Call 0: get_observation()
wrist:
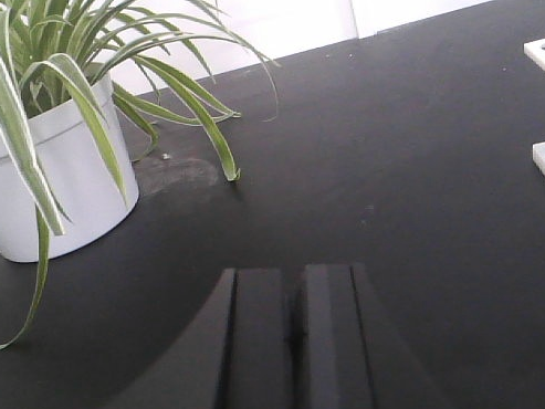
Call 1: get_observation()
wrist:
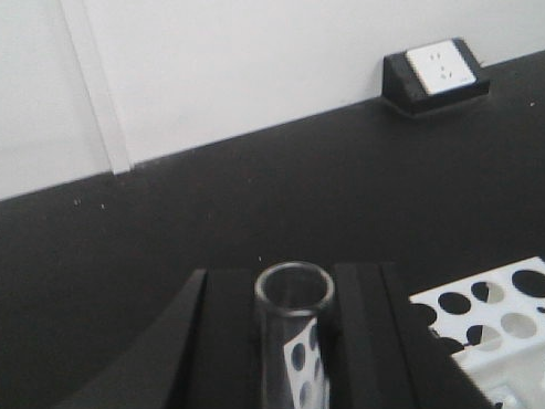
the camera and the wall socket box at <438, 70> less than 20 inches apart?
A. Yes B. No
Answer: B
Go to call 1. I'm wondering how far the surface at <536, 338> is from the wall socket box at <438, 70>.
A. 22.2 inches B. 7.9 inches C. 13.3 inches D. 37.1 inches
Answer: A
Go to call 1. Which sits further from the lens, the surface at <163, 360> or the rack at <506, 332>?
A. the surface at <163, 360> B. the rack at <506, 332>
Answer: B
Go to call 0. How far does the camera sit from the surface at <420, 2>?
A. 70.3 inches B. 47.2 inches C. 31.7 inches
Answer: C
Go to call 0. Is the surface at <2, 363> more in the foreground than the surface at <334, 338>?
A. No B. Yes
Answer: A
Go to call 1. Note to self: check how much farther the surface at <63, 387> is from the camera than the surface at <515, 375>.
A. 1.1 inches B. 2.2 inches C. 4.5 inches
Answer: C
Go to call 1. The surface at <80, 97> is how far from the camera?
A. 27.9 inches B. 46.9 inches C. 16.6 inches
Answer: A
